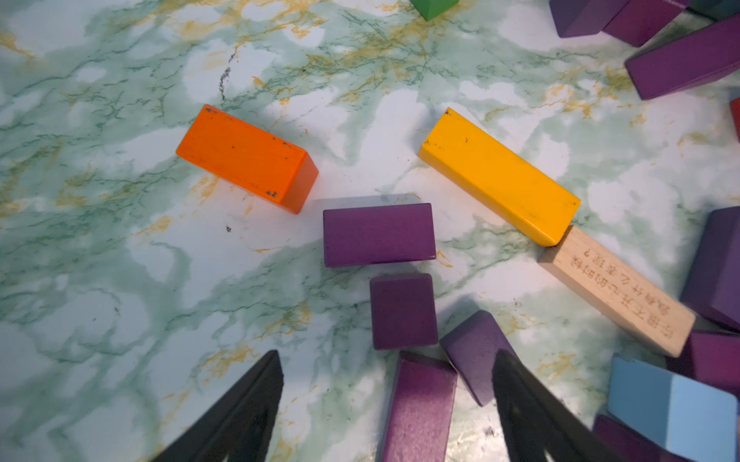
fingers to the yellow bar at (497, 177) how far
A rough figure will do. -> 109 millimetres
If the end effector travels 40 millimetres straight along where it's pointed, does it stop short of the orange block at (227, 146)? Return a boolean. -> true
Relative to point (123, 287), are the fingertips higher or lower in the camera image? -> lower
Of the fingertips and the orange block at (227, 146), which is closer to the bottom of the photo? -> the fingertips
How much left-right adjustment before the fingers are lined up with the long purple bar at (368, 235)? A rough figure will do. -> left: 7 millimetres
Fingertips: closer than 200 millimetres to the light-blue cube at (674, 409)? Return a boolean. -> true
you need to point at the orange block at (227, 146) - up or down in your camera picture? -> up
